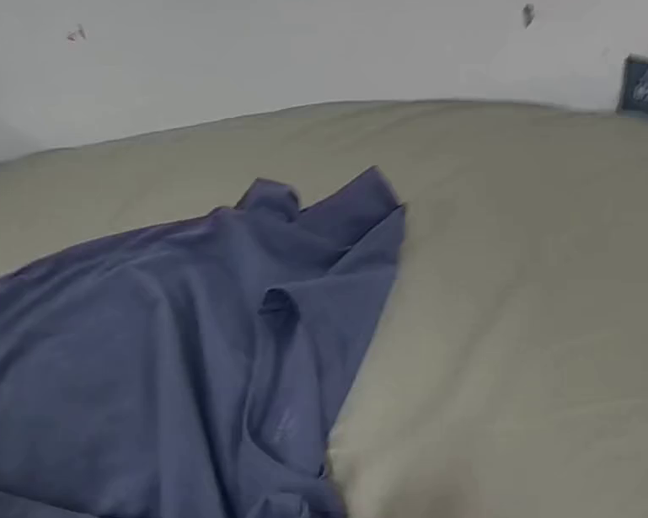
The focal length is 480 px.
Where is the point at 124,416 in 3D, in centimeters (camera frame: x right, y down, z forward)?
(-14.5, 10.4, 31.0)

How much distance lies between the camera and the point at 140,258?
0.453 m

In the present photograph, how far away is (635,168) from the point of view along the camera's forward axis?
1.922 feet

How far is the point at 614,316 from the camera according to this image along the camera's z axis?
0.337 metres

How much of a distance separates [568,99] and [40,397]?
1062 millimetres

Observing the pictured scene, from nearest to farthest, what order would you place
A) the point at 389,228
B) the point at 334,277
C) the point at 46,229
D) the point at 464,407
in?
the point at 464,407 → the point at 334,277 → the point at 389,228 → the point at 46,229

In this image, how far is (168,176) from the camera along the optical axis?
71.1 cm

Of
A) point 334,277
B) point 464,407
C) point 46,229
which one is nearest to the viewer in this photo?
point 464,407

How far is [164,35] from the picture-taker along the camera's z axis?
991mm

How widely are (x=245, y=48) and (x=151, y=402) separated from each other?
2.871 feet

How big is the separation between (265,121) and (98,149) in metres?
0.370

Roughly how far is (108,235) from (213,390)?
1.022 ft

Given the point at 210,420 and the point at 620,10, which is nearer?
the point at 210,420

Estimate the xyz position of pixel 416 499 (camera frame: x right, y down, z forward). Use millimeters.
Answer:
(50, 131, 235)

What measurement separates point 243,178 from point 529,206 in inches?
14.35

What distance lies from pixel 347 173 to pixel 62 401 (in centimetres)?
42.2

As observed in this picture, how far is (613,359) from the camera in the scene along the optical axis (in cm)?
30.0

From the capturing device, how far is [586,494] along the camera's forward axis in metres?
0.219

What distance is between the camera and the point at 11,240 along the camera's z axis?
639mm

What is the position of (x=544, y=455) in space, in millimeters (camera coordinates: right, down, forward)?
(132, 112, 246)

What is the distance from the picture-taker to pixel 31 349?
38.8 cm

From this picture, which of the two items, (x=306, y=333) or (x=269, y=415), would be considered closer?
(x=269, y=415)

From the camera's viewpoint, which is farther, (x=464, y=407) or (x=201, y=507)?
(x=464, y=407)
